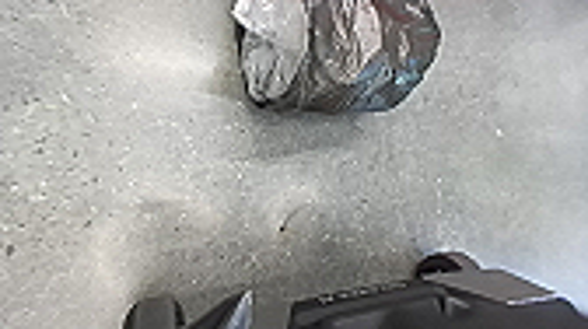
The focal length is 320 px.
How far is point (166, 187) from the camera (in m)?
0.548
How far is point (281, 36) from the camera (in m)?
0.478
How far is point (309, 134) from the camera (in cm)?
66.5
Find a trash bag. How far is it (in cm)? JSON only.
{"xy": [337, 54], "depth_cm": 45.6}
